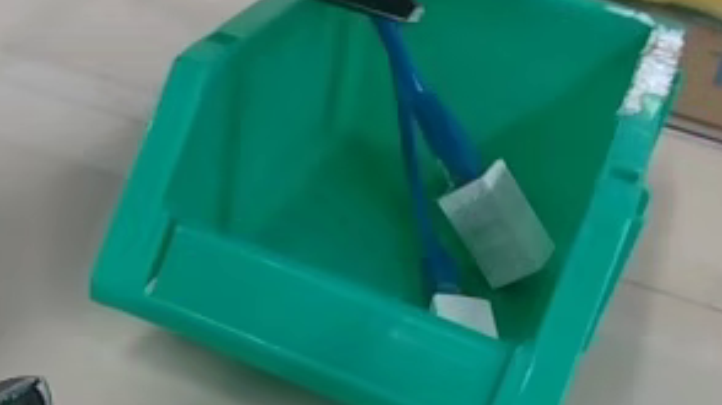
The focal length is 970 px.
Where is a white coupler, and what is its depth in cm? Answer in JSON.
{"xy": [494, 227], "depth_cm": 28.9}
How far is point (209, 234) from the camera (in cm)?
23.7
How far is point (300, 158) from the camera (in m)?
0.30
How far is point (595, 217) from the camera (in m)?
0.22
